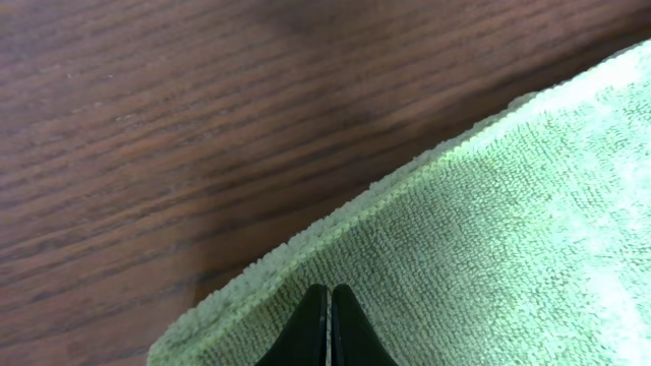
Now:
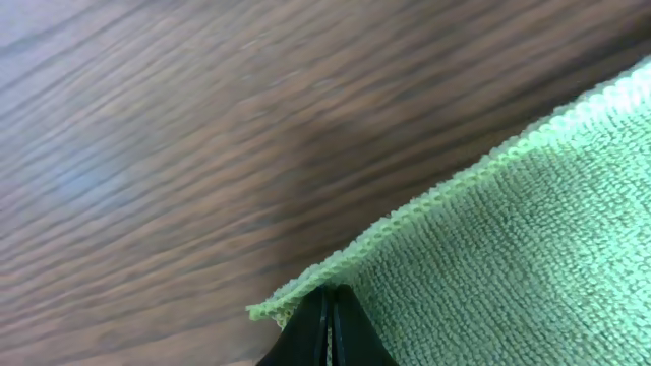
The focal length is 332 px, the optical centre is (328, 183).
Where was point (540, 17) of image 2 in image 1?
[304, 91]
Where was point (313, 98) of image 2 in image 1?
[114, 129]
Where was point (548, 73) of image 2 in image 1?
[305, 135]
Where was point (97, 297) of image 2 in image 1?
out of view
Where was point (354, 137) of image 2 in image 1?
[147, 170]
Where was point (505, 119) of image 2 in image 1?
[271, 167]
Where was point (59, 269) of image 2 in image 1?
out of view
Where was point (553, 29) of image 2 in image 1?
[312, 102]
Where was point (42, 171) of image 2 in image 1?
out of view
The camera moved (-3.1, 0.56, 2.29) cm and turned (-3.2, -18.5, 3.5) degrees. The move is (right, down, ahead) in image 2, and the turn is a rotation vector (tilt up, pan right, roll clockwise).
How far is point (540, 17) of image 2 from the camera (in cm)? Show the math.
Match in image 1: (304, 91)
Lens distortion: small
Without the rotation = (304, 91) rotated by (3.2, 18.5, -3.5) degrees = (407, 66)
Shift in x = 407 − 540 = -133 px
Pixels from centre = 407 − 328 = 79 px
Depth = (focal length × move right − pixels from centre × move ahead) / shift = (332 × (-3.1) − 79 × 2.29) / (-133) = (-1029.2 − 180.91) / (-133) = -1210.11 / (-133) = 9.1 cm
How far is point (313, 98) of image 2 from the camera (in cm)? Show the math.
Match in image 1: (114, 129)
Lens distortion: small
Without the rotation = (114, 129) rotated by (3.2, 18.5, -3.5) degrees = (239, 127)
Shift in x = 239 − 313 = -74 px
Pixels from centre = 239 − 328 = -89 px
Depth = (focal length × move right − pixels from centre × move ahead) / shift = (332 × (-3.1) − (-89) × 2.29) / (-74) = (-1029.2 − (-203.81)) / (-74) = -825.39 / (-74) = 11.2 cm
